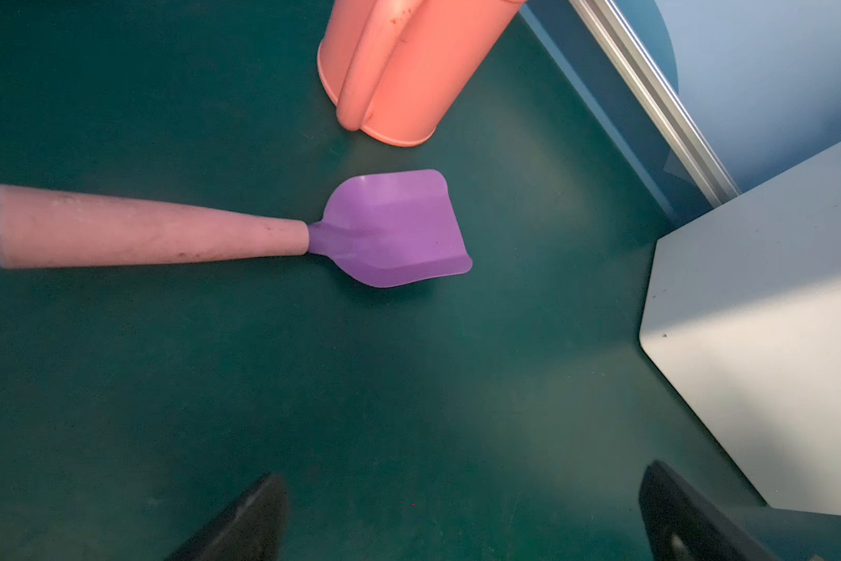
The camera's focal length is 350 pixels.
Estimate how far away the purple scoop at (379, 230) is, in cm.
22.0
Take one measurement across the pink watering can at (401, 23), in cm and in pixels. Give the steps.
Real size ≈ 9.4 cm
Edge pixels: (334, 2), (487, 51)
Apparent size = sqrt((487 - 334)^2 + (51 - 2)^2) = 161 px
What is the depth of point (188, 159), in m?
0.173
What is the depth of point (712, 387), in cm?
33.6
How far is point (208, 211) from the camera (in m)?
0.150
